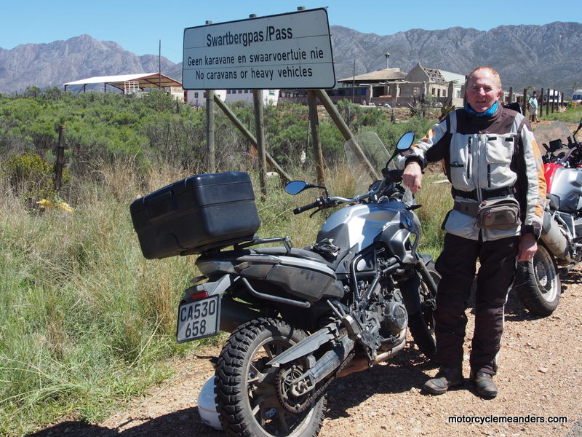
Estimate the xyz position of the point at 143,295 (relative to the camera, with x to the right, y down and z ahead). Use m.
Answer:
(-1.08, 0.56, 4.30)

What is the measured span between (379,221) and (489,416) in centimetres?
130

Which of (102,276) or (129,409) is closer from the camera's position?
(129,409)

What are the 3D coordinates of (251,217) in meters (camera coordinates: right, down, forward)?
(-0.20, -0.01, 2.95)

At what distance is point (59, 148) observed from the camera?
306 inches

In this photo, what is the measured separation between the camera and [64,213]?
238 inches

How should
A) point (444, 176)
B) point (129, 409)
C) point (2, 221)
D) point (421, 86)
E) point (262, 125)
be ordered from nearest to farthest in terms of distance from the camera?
point (129, 409), point (2, 221), point (262, 125), point (444, 176), point (421, 86)

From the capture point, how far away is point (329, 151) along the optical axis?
1230 centimetres

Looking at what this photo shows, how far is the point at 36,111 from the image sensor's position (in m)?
22.1

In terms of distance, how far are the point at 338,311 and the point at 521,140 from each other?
1540 mm

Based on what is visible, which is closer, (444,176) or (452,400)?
(452,400)

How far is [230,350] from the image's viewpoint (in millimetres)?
2699

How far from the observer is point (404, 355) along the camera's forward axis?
4.29 m

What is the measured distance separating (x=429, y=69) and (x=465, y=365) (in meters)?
80.2

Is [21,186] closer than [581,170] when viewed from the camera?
No

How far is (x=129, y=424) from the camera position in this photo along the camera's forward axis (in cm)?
333

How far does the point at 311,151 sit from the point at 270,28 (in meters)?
5.57

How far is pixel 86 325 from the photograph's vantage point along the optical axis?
4.21 meters

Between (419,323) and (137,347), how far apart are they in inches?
75.9

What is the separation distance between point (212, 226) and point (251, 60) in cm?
374

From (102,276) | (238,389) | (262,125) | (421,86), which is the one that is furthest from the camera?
(421,86)

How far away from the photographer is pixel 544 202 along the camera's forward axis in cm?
358

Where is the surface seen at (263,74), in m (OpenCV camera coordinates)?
(-0.28, -1.47, 5.98)
